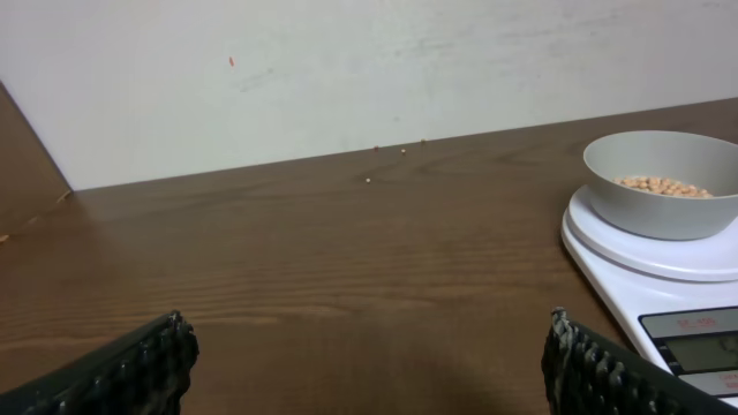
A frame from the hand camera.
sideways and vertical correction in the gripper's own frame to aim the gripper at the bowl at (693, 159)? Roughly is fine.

To line the gripper up with the bowl at (693, 159) in its own frame, it should move 28 cm to the right and 3 cm down.

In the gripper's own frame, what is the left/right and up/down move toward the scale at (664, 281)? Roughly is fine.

It's 21 cm to the right and 9 cm down.

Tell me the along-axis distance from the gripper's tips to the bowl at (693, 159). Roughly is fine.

24 cm in the pointing direction.

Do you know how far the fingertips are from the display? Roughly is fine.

Around 25 cm, I'd say.

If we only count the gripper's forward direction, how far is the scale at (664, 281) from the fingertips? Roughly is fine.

Approx. 15 cm.

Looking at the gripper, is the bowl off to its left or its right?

It's right for the bowl.

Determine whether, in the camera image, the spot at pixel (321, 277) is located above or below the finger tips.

In the camera image, the spot at pixel (321, 277) is above the finger tips.

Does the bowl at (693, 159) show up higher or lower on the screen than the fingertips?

In the frame, the bowl at (693, 159) appears higher than the fingertips.

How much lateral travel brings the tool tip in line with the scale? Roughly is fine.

About 21 cm to the right, I think.

